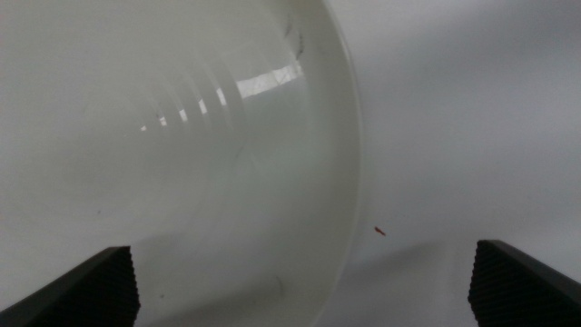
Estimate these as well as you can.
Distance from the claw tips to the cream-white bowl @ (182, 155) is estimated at 59 mm.
